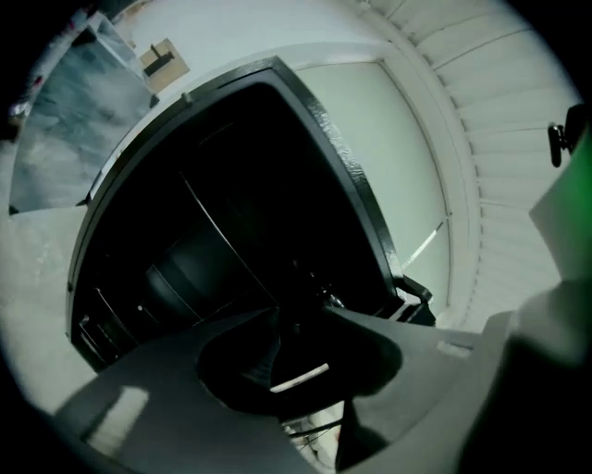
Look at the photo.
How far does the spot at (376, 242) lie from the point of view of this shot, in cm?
13.7
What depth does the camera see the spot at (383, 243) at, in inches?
5.5
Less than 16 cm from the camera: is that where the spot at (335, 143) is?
yes
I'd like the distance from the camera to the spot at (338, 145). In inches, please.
4.4
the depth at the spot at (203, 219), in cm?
35.4
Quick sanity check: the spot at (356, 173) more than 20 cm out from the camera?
no
